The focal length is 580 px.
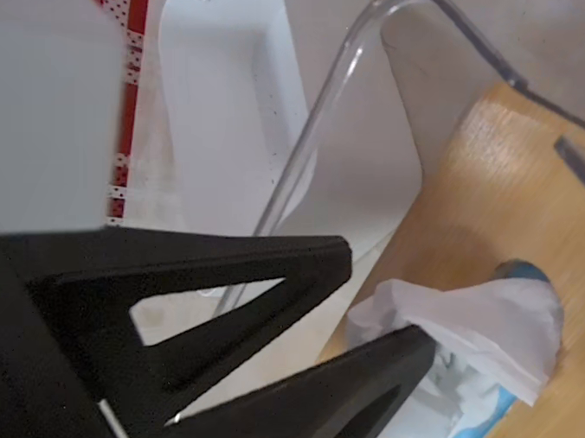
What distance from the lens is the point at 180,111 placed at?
0.39 m

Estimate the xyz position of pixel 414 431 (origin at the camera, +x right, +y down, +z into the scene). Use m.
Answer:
(0.034, 0.057, 0.162)

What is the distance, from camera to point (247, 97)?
42.8 cm

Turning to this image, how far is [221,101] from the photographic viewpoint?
0.41m

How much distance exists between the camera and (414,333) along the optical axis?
14.9cm

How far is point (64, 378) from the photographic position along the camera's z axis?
0.13 metres

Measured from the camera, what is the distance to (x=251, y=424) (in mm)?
127

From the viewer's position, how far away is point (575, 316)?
4.88 inches

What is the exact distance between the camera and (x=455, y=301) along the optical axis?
0.482 ft

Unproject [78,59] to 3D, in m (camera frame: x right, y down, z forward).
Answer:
(-0.023, -0.017, 0.084)

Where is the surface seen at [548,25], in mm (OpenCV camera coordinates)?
(103, -76, 228)

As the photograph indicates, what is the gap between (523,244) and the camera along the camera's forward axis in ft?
0.46
